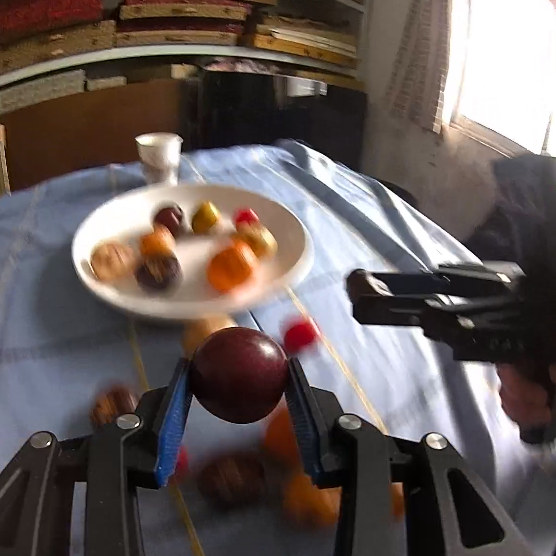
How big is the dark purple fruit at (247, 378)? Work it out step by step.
Actual size ≈ 3.7 cm
Edge pixels: (195, 352), (281, 395)
Size in the image = √((281 − 195)² + (395 − 352)²) = 96 px
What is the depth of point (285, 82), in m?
1.095
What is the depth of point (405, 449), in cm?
6.7
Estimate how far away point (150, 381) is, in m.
0.212
